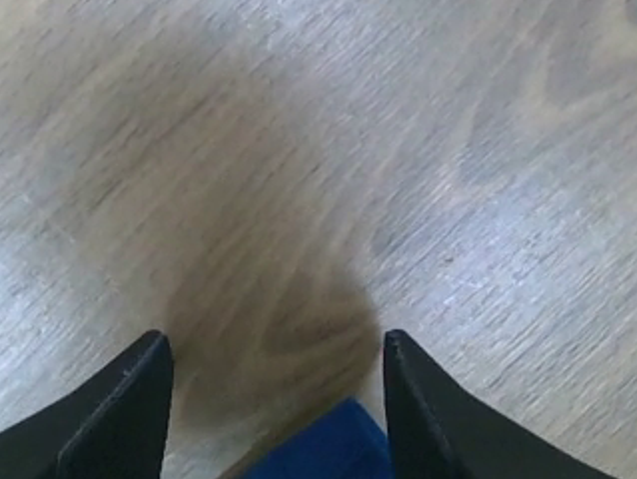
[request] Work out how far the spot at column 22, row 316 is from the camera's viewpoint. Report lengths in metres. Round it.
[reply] 0.15 metres
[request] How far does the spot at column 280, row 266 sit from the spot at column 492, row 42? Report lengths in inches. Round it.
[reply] 2 inches
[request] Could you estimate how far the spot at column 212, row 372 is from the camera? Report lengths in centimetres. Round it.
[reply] 15 centimetres
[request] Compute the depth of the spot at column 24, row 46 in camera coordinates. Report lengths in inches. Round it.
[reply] 6 inches
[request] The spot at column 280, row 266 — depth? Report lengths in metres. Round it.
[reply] 0.15 metres
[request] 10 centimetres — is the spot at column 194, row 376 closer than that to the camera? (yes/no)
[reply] No
